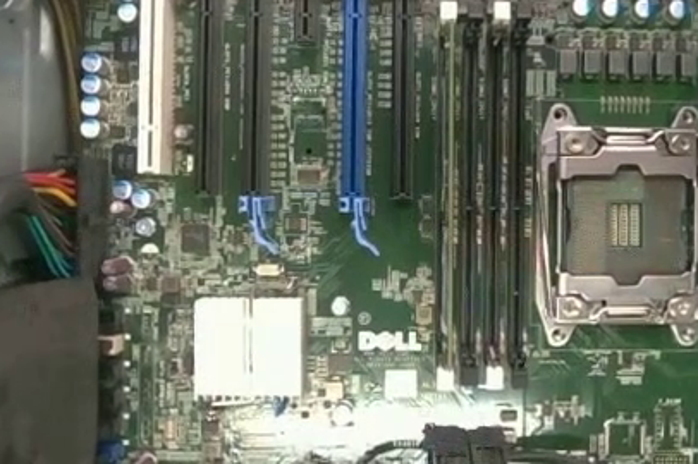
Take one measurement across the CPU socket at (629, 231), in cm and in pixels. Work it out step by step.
Actual size ~ 8.2 cm
Endpoints: (629, 129), (629, 323)
Size in the image = 323 - 129 = 194 px
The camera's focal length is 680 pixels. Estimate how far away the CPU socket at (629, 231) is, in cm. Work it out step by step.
Distance = focal length * actual size / size in the image = 680 * 8.2 / 194 = 28.7 cm
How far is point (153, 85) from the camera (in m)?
0.274
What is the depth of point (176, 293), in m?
0.286
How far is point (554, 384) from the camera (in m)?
0.290
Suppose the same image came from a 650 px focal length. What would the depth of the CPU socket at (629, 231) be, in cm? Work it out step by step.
Distance = focal length * actual size / size in the image = 650 * 8.2 / 194 = 27.5 cm
